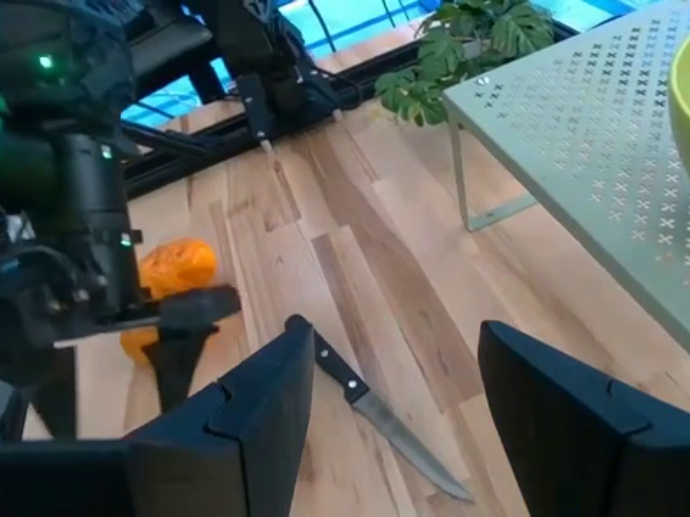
What's the approach distance from the fingertips to the slim dark knife at (x=373, y=402)? Use centimetres. 20.1 cm.
Per the end effector's camera, does it need to go up or down to point at the slim dark knife at (x=373, y=402)? Down.
